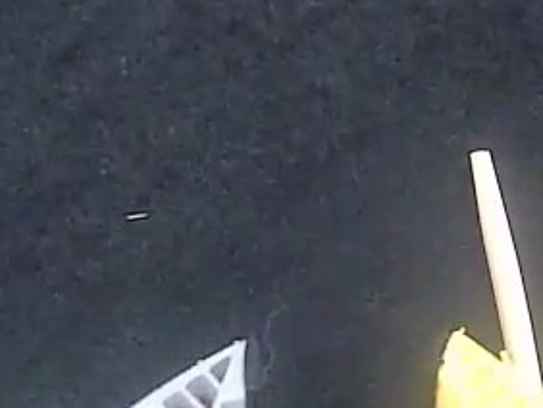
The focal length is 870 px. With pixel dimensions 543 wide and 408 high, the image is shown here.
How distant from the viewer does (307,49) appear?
16.1 cm

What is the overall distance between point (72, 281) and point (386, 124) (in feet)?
0.204

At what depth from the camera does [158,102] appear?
0.506ft

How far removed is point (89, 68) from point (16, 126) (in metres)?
0.016

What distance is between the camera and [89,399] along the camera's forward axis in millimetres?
144

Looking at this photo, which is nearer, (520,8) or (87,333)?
(87,333)

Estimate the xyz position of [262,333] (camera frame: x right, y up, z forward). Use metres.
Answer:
(-0.002, -0.022, 0.151)

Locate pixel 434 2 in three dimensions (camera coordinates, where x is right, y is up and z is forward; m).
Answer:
(0.031, 0.038, 0.167)

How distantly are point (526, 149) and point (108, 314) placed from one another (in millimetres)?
83

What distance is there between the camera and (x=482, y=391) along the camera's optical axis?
4.57 inches

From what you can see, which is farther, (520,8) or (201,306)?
(520,8)

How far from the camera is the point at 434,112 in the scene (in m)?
0.163

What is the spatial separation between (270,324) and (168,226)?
0.079ft

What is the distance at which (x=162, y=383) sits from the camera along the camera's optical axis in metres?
0.146

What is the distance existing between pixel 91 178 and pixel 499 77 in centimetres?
7.8

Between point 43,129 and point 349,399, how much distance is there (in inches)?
2.72

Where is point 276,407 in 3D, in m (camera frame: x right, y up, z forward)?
(0.001, -0.035, 0.149)

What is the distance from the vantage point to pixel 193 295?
15.0 cm

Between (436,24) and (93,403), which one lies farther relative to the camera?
(436,24)

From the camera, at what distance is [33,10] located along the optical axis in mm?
153

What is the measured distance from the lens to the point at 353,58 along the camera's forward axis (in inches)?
6.37
